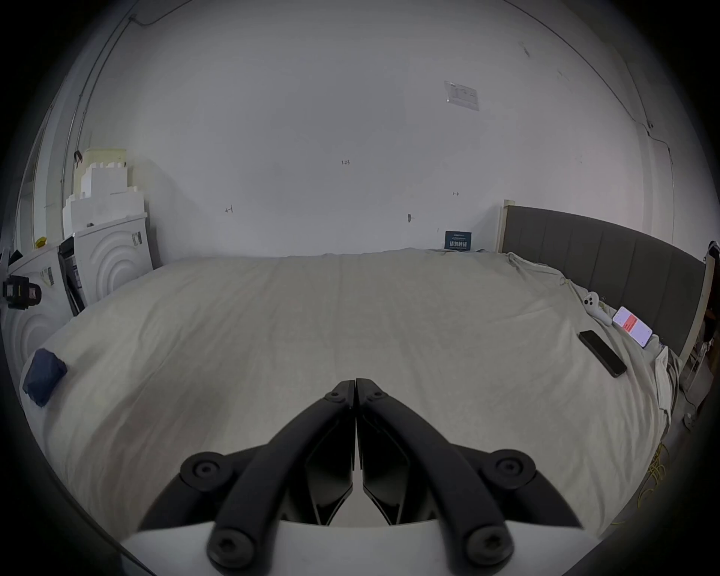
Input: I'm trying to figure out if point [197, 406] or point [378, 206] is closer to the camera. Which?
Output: point [197, 406]
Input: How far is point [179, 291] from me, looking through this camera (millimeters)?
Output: 546
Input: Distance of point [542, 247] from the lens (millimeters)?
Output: 735
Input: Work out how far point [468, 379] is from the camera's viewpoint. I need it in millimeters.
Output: 279
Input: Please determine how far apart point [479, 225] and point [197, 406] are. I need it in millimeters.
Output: 1398
